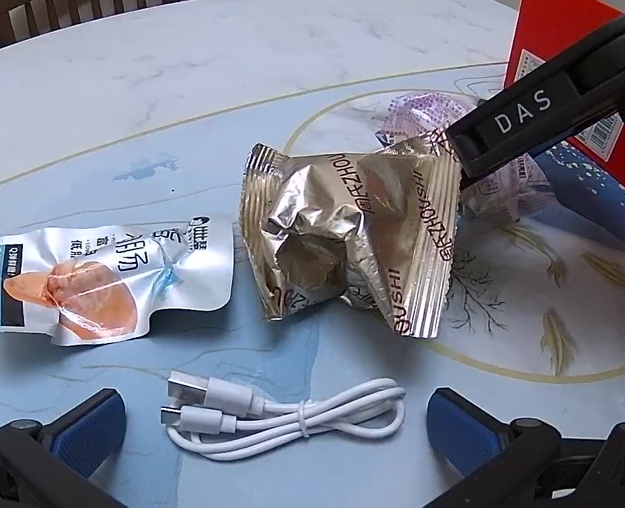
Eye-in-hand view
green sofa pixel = no green sofa in this image
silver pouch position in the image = (98, 276)
